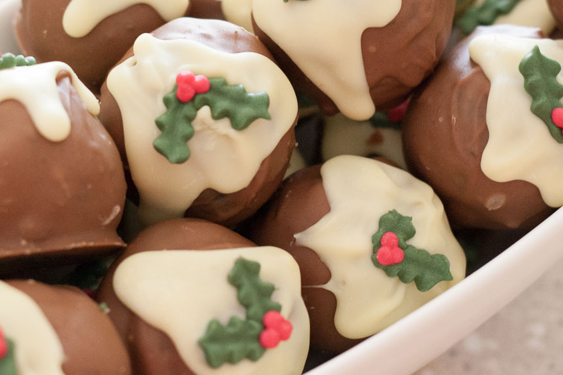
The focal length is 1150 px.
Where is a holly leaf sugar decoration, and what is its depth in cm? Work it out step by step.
Pixel: (198, 99)
Edges: (157, 128), (263, 92)
Apparent size = √((263 - 157)² + (128 - 92)²) = 112 px
Real size ≈ 1.9 cm
Distance from the camera = focal length × real size / apparent size = 1150 × 1.9 / 112 = 19.5 cm
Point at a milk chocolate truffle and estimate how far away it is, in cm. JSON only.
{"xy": [15, 170], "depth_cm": 19.0}
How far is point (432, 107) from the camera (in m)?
0.213
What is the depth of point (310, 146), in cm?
24.9
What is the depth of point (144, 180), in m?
0.206
